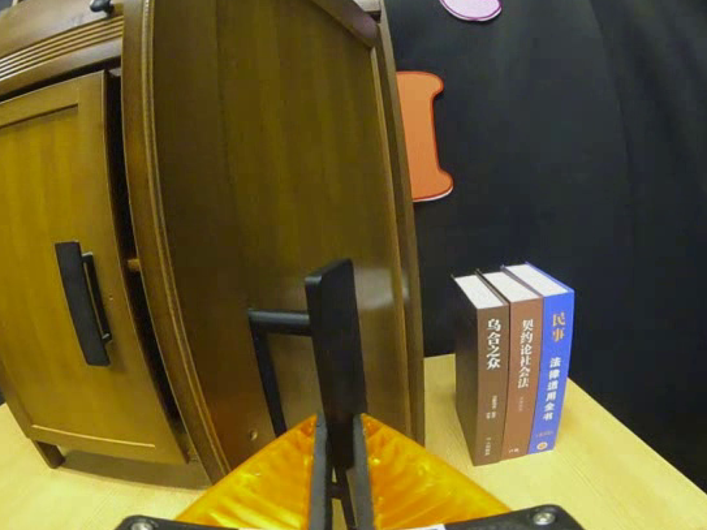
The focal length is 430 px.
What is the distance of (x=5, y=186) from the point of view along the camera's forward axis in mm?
351

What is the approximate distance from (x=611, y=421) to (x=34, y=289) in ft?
2.730

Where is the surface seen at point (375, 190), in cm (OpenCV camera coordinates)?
(1.9, -7.1, 34.8)

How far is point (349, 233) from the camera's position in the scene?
0.291 metres

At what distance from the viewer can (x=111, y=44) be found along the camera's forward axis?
1.054ft

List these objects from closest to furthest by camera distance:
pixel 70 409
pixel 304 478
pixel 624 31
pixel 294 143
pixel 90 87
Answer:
pixel 304 478, pixel 294 143, pixel 90 87, pixel 70 409, pixel 624 31

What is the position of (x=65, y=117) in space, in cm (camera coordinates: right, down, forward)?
(-30.5, -17.0, 33.8)

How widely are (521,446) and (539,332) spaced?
21.7 cm

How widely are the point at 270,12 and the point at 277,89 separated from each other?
0.053 metres

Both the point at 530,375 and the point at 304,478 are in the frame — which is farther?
the point at 530,375

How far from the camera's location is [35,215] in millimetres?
364

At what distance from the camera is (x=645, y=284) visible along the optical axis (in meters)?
0.874

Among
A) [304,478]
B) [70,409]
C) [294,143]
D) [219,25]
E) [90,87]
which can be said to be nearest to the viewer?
[304,478]

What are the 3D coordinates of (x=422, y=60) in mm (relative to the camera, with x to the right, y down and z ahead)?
(169, -533, 853)

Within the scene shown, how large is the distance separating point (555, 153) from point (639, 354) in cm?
63.7

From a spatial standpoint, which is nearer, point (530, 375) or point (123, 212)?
point (123, 212)

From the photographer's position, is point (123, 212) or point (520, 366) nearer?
point (123, 212)

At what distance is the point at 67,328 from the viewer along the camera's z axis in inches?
15.77

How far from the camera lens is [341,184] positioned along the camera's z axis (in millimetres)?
277

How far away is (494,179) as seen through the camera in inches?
35.69

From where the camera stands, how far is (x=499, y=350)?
0.471 metres

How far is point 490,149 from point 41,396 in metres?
1.016

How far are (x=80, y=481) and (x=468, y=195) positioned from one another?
3.307ft
